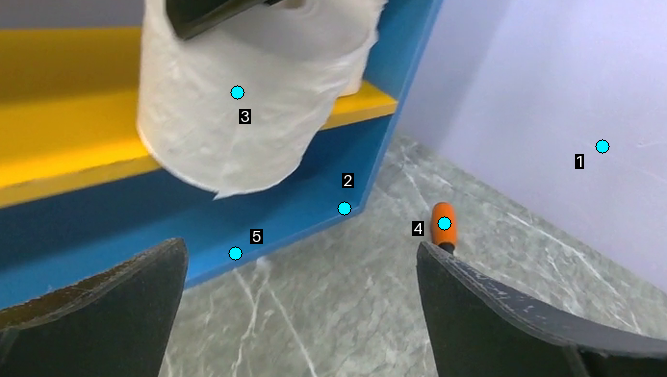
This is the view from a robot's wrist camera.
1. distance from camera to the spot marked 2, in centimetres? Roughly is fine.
Maybe 46 centimeters.
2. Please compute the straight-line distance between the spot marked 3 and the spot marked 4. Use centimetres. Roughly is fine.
Roughly 34 centimeters.
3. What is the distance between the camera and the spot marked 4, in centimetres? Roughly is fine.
Somewhere near 47 centimeters.
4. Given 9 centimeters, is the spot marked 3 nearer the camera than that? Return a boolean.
False
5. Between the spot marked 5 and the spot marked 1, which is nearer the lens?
The spot marked 5, it seems.
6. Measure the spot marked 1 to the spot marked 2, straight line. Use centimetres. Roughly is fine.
Estimated: 33 centimeters.
